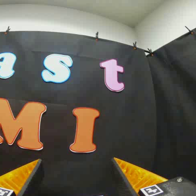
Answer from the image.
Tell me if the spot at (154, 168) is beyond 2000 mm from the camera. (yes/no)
No
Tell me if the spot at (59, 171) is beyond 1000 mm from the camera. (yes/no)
No
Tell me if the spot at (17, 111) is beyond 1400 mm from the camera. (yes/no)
No
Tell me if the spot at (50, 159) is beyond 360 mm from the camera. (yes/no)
Yes
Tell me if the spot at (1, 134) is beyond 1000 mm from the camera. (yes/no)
No
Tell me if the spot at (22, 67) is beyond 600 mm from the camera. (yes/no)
Yes
